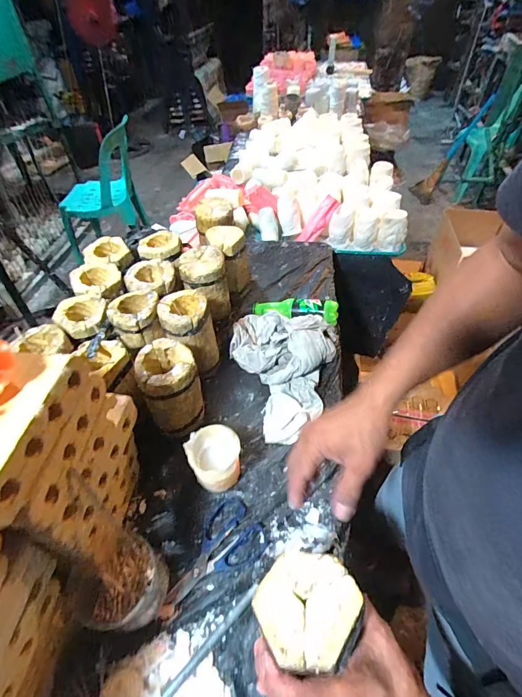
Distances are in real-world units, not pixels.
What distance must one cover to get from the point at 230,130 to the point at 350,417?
8.599ft

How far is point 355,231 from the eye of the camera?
96.6cm

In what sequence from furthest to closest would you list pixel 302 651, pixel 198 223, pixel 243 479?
1. pixel 198 223
2. pixel 243 479
3. pixel 302 651

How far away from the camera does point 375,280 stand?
1014mm

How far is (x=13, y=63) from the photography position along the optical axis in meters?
1.565

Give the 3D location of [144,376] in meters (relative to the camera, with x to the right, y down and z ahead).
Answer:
(-0.167, 0.040, 0.511)

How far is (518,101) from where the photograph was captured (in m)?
2.118

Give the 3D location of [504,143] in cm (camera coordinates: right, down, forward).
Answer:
(146.2, -122.8, 213.9)

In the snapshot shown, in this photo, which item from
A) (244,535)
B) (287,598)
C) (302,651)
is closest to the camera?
(302,651)

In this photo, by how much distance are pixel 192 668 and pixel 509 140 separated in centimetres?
284.9

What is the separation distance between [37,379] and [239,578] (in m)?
0.364

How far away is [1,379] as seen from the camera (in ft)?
1.037

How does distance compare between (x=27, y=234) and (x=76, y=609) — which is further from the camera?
(x=27, y=234)

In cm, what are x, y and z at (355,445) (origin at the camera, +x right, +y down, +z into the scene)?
(10.3, 10.5, 38.7)

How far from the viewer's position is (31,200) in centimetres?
205.1

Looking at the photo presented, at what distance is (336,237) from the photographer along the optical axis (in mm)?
985

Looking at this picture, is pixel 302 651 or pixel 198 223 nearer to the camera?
pixel 302 651

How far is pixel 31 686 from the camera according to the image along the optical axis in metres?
0.402

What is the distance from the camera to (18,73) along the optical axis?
5.481ft

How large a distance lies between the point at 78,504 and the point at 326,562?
10.02 inches

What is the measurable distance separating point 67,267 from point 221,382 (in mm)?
1826

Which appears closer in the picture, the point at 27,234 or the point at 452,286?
the point at 452,286

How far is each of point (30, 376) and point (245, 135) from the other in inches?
62.75
